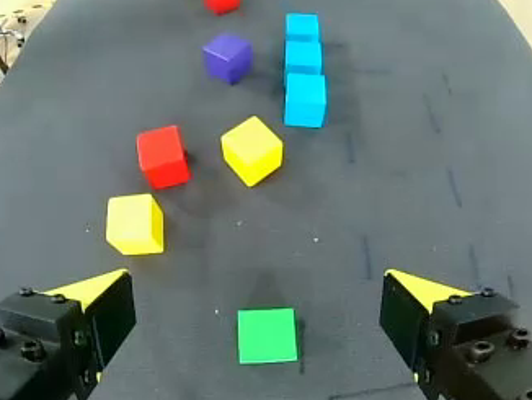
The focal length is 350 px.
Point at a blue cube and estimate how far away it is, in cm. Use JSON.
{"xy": [304, 88], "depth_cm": 25.8}
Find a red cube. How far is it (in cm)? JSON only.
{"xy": [159, 149], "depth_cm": 22.7}
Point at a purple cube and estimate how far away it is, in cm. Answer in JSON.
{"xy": [229, 53], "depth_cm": 28.1}
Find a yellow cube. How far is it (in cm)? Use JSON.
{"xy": [250, 146], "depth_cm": 22.9}
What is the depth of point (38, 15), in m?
1.744
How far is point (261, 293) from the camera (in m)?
0.205
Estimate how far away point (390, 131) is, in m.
0.275
